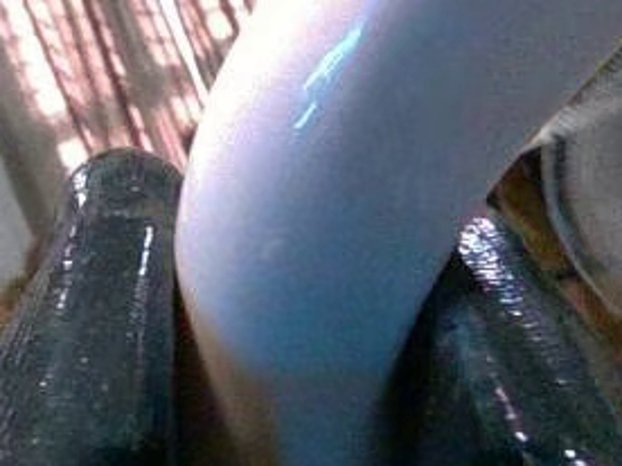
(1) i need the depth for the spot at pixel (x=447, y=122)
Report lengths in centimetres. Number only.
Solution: 6.4
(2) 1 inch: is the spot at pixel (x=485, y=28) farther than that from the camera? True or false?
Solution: True.
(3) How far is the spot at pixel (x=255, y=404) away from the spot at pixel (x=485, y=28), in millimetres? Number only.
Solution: 32
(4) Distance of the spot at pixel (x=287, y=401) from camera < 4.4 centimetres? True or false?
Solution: False.
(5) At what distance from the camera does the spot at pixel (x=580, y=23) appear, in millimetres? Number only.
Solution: 64
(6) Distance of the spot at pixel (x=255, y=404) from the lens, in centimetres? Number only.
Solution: 7.0
